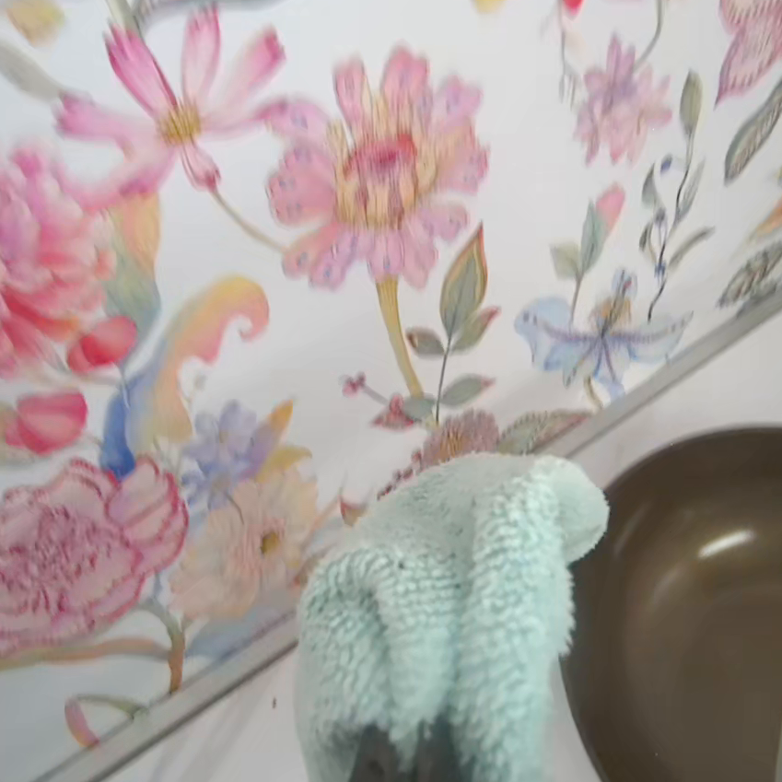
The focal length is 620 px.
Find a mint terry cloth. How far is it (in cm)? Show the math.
Position in the image: (439, 595)
Endpoints: (296, 719), (549, 714)
Size in the image = sqrt((549 - 296)^2 + (719 - 714)^2) = 253 px
True size ≈ 3.8 cm
Distance from the camera = focal length * true size / size in the image = 620 * 3.8 / 253 = 9.3 cm
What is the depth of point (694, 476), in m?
0.448
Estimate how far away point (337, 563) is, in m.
0.101
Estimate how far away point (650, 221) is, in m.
0.531
